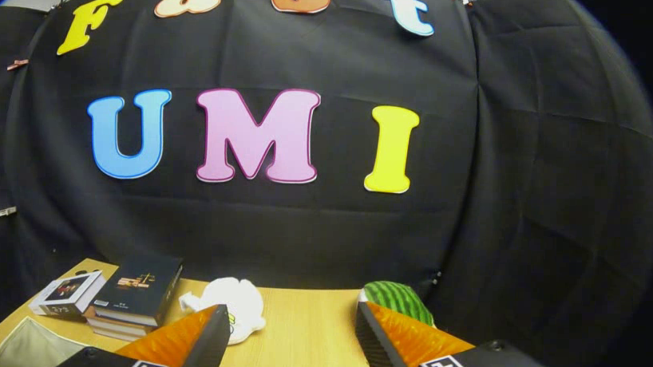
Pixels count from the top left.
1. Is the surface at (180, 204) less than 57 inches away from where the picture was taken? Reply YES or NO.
YES
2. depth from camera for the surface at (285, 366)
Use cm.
The depth is 38.4 centimetres.
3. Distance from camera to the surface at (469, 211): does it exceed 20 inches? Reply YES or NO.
YES
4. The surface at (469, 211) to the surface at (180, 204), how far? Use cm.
Around 99.6 centimetres.
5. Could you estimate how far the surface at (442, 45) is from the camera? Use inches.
Around 30.0 inches.
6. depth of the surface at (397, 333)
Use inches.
Looks like 4.0 inches.
